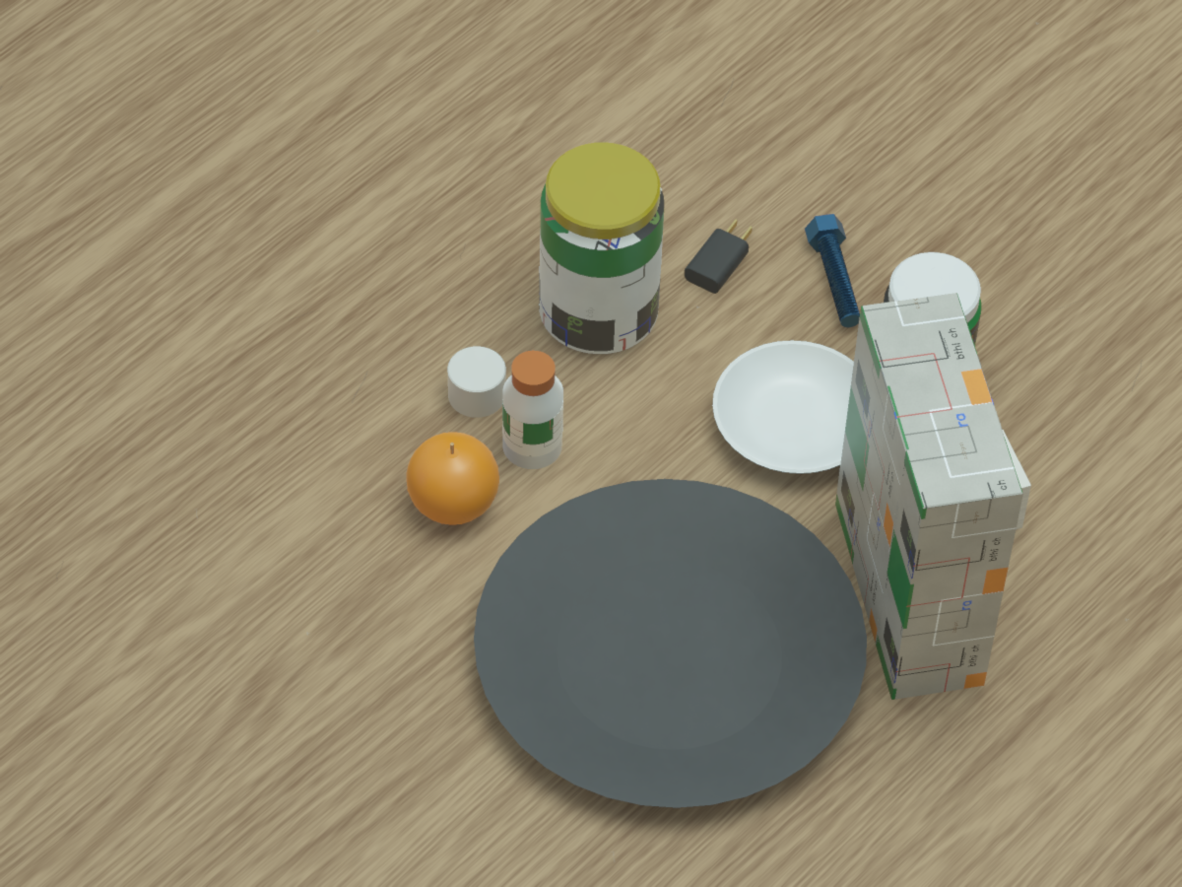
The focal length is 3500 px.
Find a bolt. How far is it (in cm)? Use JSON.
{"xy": [832, 258], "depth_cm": 256.1}
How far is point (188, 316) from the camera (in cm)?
254.1
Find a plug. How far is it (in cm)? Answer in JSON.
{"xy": [717, 259], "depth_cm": 256.3}
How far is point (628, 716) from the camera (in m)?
2.339
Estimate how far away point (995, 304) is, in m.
2.563
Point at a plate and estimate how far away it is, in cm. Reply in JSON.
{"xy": [670, 643], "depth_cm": 237.5}
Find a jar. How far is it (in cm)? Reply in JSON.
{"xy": [601, 247], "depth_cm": 242.7}
